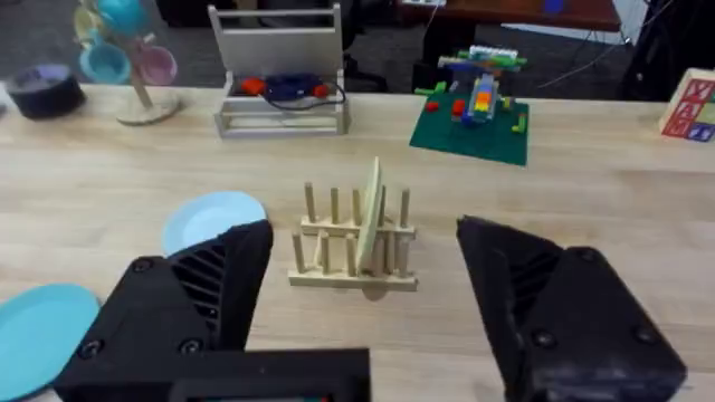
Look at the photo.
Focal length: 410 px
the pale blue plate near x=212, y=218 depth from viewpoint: 0.478 m
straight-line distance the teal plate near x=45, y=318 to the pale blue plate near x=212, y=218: 0.180 m
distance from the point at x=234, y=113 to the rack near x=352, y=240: 0.282 m
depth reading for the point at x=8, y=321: 0.387 m
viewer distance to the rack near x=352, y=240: 0.452 m
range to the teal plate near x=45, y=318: 0.387 m
